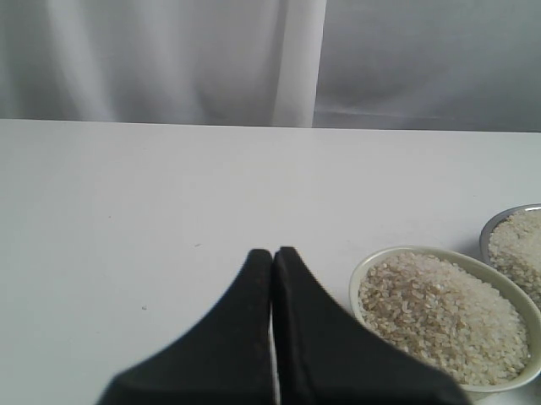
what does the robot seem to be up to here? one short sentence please it seems to be handling or moving rice-like grains between round containers.
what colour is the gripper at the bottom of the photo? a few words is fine black or very dark grey
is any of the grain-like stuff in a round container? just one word yes
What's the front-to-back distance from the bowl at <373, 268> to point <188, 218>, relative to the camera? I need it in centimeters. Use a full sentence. The depth of point <188, 218> minus the depth of the bowl at <373, 268> comes out to 12.2 cm.
